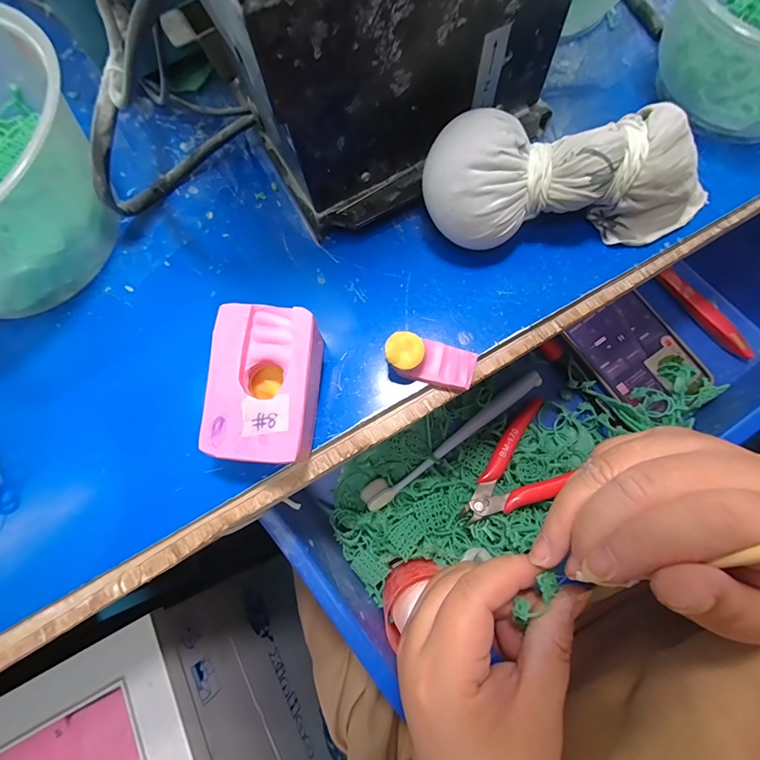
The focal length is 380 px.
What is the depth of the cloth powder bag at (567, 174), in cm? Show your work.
Opposite edges: (421, 183), (699, 174)
Real size parallel to the image plane ≈ 14.1 cm
Size in pixels = √((699 - 421)² + (183 - 174)²) = 278 px
Depth = focal length · real size / size in pixels = 380 · 14.1 / 278 = 19.3 cm
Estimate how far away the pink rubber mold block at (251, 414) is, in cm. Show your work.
Opposite edges: (261, 304), (261, 463)
Real size parallel to the image plane ≈ 7.7 cm
Size in pixels = 463 - 304 = 159 px
Depth = focal length · real size / size in pixels = 380 · 7.7 / 159 = 18.4 cm
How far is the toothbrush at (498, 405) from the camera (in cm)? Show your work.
Opposite edges: (365, 502), (542, 379)
Real size parallel to the image plane ≈ 17.9 cm
Size in pixels = √((542 - 365)² + (502 - 379)²) = 216 px
Depth = focal length · real size / size in pixels = 380 · 17.9 / 216 = 31.5 cm
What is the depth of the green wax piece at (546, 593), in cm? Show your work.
Opposite edges: (514, 621), (558, 577)
Real size parallel to the image plane ≈ 2.7 cm
Size in pixels = √((558 - 514)² + (621 - 577)²) = 62 px
Depth = focal length · real size / size in pixels = 380 · 2.7 / 62 = 16.5 cm
